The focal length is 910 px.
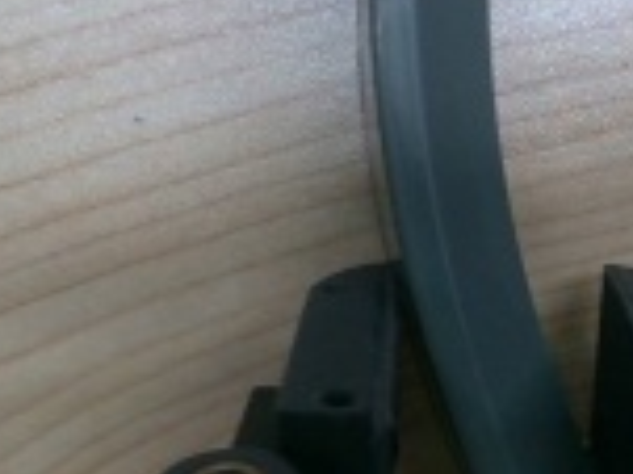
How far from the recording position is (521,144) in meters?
0.109

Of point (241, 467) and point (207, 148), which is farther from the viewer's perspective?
point (207, 148)

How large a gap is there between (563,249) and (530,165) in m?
0.011

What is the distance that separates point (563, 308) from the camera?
106mm

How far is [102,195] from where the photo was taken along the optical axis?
0.115 meters

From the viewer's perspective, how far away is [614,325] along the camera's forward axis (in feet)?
0.282

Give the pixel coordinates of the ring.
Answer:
(454, 228)

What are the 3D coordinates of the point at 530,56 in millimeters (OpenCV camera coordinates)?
(26, -21, 108)

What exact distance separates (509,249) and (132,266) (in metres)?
0.048

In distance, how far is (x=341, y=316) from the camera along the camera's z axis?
86 mm

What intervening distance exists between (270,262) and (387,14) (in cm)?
3.6

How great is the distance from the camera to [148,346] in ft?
0.381

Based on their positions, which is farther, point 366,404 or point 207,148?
point 207,148

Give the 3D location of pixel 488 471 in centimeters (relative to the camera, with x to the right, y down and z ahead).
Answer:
(1.8, 2.4, 9.0)

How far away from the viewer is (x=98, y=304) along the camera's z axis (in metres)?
0.116

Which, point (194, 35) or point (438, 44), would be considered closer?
point (438, 44)

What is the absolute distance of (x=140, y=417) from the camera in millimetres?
117
